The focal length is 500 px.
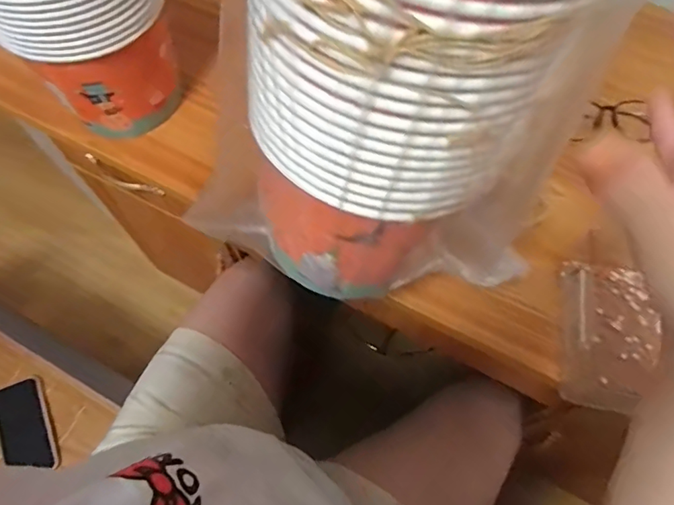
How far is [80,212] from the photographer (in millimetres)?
1237

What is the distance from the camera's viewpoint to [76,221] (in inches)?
48.85

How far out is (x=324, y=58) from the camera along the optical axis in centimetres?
21.1

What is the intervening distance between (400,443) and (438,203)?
525 millimetres

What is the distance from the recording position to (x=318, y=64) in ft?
0.71

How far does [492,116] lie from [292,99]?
94mm

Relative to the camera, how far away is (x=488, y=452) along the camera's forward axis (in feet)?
2.18

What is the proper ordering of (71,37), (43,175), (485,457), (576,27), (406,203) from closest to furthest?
(576,27), (406,203), (71,37), (485,457), (43,175)

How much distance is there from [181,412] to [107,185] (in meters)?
0.33

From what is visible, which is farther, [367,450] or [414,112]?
[367,450]

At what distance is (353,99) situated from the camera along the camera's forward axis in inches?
8.65

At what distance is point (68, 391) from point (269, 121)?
2.434ft

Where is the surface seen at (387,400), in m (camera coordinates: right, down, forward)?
(0.124, 0.363, 1.223)

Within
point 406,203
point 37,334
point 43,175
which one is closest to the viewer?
point 406,203

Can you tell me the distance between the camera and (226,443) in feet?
1.92

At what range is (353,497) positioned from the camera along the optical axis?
0.60 metres

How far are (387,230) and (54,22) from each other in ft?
1.19

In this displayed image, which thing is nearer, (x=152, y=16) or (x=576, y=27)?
(x=576, y=27)

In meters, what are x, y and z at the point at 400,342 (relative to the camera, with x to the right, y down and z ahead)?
(0.158, 0.222, 1.228)

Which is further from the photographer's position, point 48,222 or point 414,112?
point 48,222

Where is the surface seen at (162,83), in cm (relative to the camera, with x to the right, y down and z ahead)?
(-19.4, -18.8, 55.8)

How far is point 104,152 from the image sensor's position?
2.056 feet

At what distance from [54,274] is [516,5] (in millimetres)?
1353
